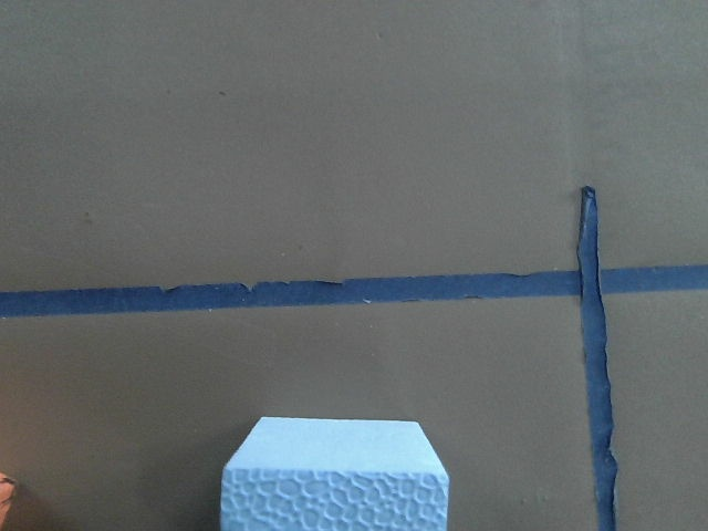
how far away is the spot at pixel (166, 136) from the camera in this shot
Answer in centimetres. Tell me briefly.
I'd estimate 20.2cm.
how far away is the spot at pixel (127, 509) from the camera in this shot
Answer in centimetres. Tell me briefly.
I'd estimate 19.1cm.
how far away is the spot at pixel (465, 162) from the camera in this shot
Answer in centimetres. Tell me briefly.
I'd estimate 20.5cm.
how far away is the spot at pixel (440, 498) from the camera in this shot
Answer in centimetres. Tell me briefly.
I'd estimate 13.4cm.
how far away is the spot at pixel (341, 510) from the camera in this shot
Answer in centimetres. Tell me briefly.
I'd estimate 13.2cm.
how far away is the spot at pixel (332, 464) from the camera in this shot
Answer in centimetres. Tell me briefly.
I'd estimate 13.8cm.
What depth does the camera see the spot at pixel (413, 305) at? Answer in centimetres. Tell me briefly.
Roughly 20.0cm.
